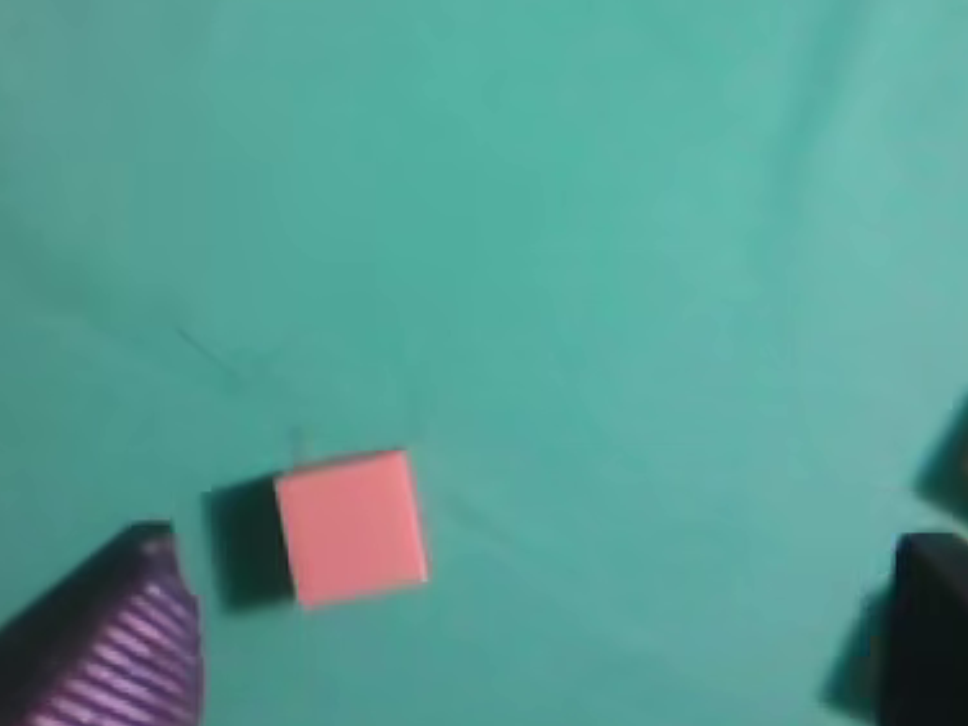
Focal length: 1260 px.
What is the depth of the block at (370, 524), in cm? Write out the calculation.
Actual span ≈ 3.0 cm
Edge pixels: (284, 542), (418, 515)
Span in the image = √((418 − 284)² + (542 − 515)²) = 137 px
Depth = focal length × actual span / span in the image = 1260 × 3.0 / 137 = 27.6 cm
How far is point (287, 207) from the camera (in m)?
0.32
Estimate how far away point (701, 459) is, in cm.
32.7
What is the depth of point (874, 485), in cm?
32.8
